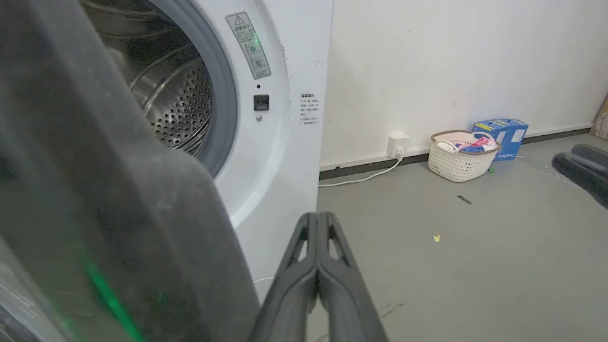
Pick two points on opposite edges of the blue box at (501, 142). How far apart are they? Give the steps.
Real size ≈ 20.5 cm
Endpoints: (500, 119), (502, 159)
Apparent size = sqrt((502 - 500)^2 + (159 - 119)^2) = 40 px
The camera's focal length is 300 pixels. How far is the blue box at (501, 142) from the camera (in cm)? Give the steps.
Depth = focal length * real size / apparent size = 300 * 20.5 / 40 = 153.8 cm
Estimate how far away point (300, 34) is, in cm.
38.7
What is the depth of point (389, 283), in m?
0.809
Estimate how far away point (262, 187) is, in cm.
49.0
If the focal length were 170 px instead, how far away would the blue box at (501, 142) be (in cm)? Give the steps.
Depth = focal length * real size / apparent size = 170 * 20.5 / 40 = 87.1 cm
